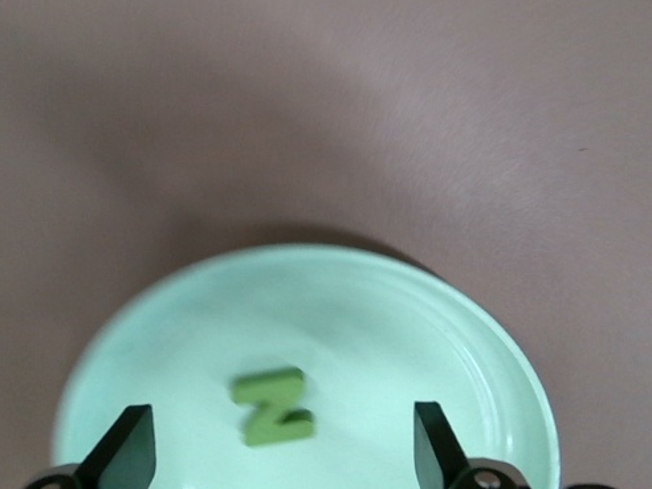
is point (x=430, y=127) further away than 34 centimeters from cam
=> No
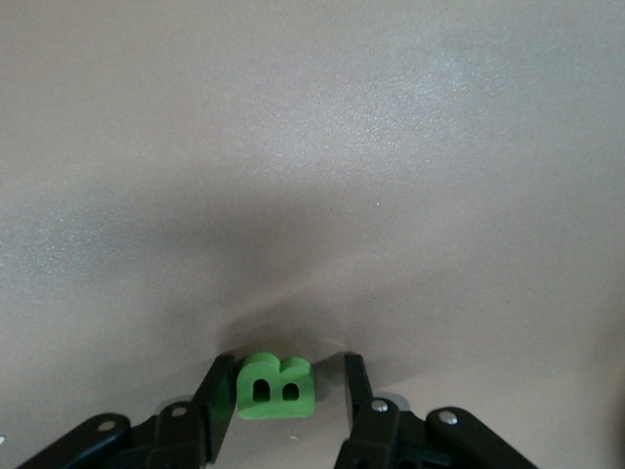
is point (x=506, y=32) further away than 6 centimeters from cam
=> Yes
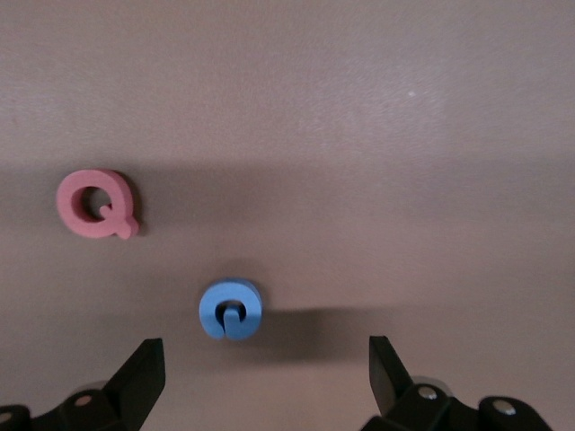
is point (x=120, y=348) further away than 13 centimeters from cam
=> Yes
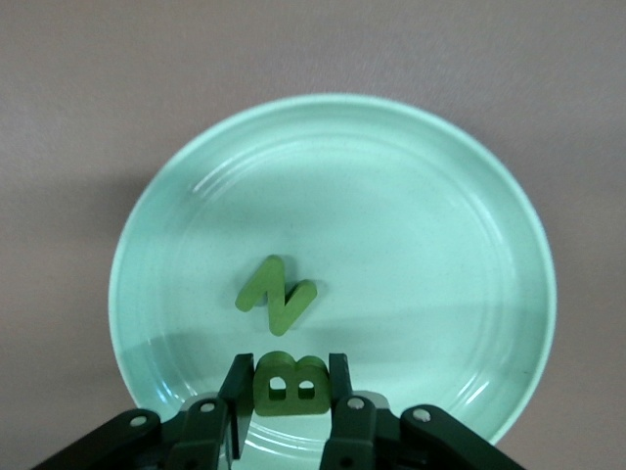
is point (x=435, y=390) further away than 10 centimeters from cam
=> Yes
